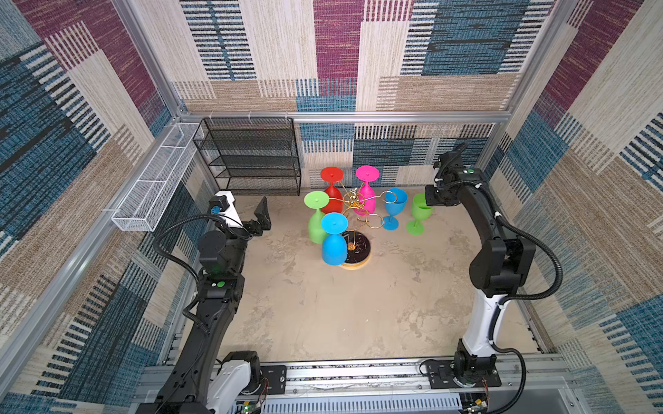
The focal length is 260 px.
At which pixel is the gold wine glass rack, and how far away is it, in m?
(358, 243), 1.030 m
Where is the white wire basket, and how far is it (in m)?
(138, 213), 0.702 m
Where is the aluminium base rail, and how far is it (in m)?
(352, 386), 0.742 m
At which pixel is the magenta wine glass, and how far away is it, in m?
(366, 174), 0.851 m
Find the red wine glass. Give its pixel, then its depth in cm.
(332, 175), 84.9 cm
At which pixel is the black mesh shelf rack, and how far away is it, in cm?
(252, 156), 111.8 cm
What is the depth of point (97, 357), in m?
0.63
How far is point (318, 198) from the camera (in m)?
0.79
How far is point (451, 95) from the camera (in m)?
0.92
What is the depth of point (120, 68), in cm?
70.5
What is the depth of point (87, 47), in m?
0.61
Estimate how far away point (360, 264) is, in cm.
98.4
